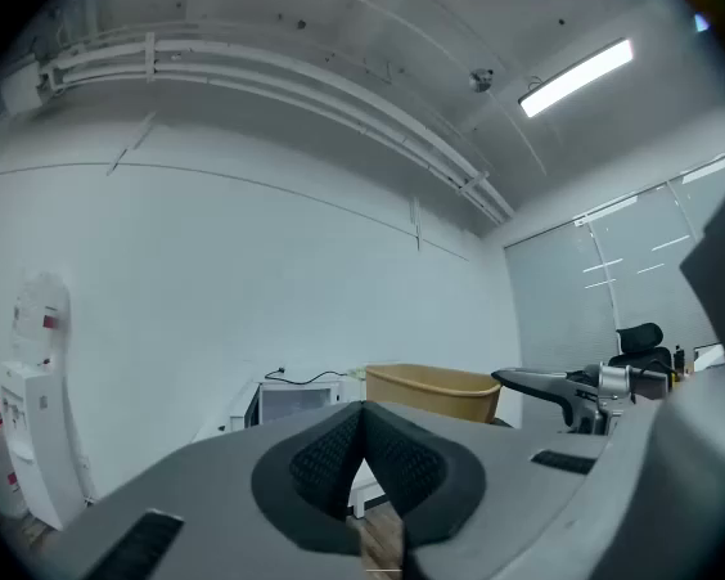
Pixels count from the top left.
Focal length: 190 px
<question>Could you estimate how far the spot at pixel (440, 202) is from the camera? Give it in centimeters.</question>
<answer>About 245.2 centimeters.</answer>
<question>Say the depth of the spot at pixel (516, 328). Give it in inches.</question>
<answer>Approximately 82.5 inches.</answer>
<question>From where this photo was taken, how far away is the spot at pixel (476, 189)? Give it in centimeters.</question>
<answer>Approximately 206.1 centimeters.</answer>
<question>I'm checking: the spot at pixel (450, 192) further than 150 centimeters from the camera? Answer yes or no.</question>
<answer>Yes</answer>
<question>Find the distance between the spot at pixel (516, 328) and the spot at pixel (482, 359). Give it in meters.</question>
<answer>Around 0.696 meters, point to point.</answer>
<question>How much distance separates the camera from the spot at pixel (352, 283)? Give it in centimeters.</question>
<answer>The camera is 141.4 centimeters from the spot at pixel (352, 283).</answer>
